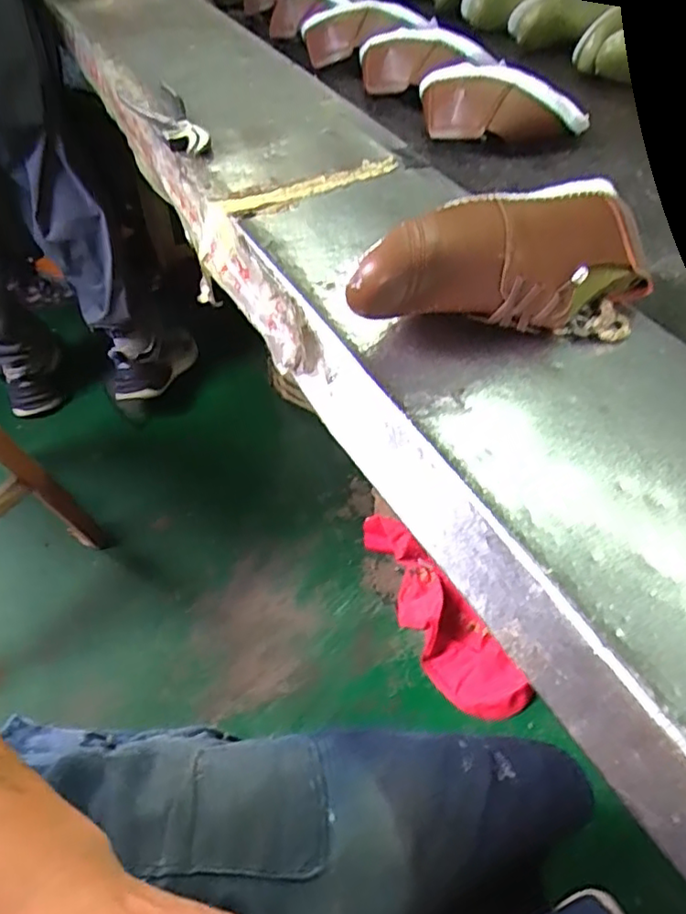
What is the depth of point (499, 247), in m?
0.405
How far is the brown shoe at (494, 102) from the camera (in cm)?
71.3
